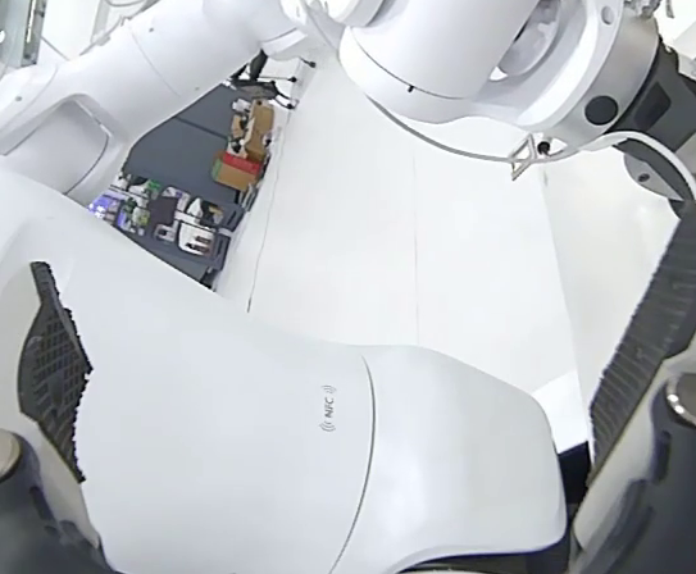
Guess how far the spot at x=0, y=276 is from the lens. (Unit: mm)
384mm
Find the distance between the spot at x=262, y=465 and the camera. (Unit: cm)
45.4cm
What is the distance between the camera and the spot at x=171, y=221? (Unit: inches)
185.2in
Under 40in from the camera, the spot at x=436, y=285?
nope
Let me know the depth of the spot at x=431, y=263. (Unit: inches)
95.1in
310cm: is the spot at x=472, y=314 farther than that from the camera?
nope
